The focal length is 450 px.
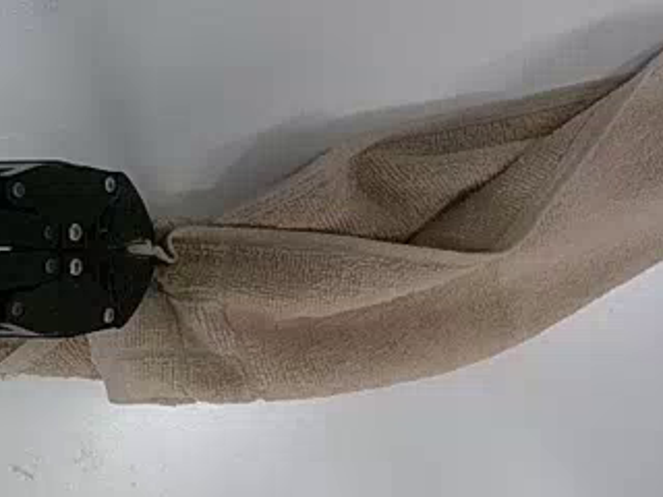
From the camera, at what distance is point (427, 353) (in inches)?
10.18

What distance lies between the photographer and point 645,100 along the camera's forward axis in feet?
0.786

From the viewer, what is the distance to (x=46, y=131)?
18.3 centimetres

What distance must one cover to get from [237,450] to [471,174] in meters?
0.213

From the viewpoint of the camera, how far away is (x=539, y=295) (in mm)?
265

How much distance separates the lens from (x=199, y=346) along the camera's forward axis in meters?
0.221

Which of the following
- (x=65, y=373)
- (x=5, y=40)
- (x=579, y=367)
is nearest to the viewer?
(x=5, y=40)

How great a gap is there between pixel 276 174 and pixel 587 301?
197mm

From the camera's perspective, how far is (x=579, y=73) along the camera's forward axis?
0.775 feet

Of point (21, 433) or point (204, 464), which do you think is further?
point (204, 464)

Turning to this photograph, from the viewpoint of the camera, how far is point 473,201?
0.778ft

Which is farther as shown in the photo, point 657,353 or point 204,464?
point 657,353

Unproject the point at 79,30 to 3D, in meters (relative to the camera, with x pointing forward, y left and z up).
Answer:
(0.177, 0.104, 0.090)

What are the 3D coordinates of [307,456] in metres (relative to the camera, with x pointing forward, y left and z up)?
(0.293, 0.016, -0.136)

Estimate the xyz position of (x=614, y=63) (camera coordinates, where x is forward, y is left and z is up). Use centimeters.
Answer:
(23.9, -14.6, 9.6)

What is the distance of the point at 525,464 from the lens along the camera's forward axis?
35.5 cm

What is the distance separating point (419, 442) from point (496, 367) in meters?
0.074

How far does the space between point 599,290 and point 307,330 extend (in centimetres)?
17.4

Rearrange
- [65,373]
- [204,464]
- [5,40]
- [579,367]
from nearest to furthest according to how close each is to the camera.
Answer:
[5,40] < [65,373] < [204,464] < [579,367]

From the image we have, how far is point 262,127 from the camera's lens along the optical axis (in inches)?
8.16

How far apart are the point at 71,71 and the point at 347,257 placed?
0.145 meters

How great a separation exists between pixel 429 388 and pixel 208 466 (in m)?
0.149

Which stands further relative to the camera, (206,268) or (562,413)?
(562,413)
